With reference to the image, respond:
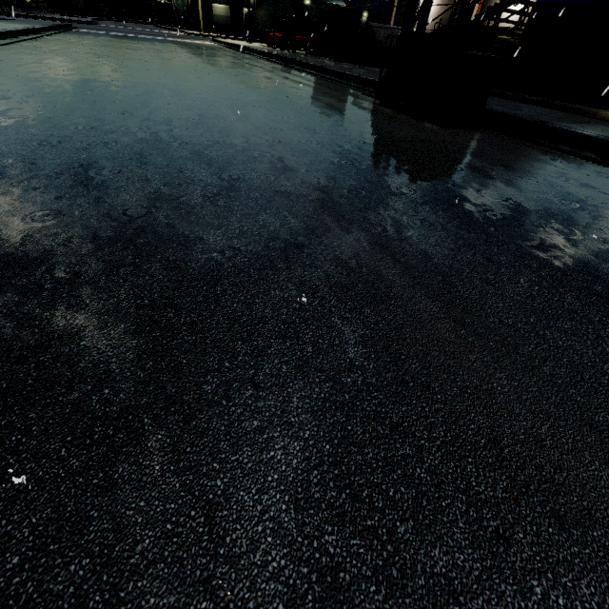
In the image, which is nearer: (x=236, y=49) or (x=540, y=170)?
(x=540, y=170)

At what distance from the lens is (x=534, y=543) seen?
37.1 inches

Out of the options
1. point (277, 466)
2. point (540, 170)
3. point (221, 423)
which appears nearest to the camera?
point (277, 466)

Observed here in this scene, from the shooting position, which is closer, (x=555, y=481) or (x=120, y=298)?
(x=555, y=481)

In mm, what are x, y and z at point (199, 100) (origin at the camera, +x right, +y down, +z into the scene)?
(-2069, -4017, 5992)

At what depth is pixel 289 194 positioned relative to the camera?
2.84 meters

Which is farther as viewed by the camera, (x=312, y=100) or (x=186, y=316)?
(x=312, y=100)

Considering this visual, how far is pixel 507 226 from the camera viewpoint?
2729 mm

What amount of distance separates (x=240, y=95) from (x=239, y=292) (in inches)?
276

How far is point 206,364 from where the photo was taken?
4.37 feet

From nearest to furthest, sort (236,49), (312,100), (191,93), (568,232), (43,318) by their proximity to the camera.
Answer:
(43,318), (568,232), (191,93), (312,100), (236,49)

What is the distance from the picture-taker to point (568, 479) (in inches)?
43.3

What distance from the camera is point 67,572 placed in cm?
80

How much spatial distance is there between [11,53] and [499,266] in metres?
13.9

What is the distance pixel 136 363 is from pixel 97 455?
0.38 metres

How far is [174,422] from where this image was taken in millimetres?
1126

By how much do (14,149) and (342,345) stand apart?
392 centimetres

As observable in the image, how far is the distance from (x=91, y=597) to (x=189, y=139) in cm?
435

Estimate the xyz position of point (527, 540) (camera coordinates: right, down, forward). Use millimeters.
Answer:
(695, 733, 948)

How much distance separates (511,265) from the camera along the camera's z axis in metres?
2.21

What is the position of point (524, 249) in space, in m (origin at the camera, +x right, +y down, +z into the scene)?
(1.75, -0.44, 2.42)

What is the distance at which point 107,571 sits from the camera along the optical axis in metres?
0.81

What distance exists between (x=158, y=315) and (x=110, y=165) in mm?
2363
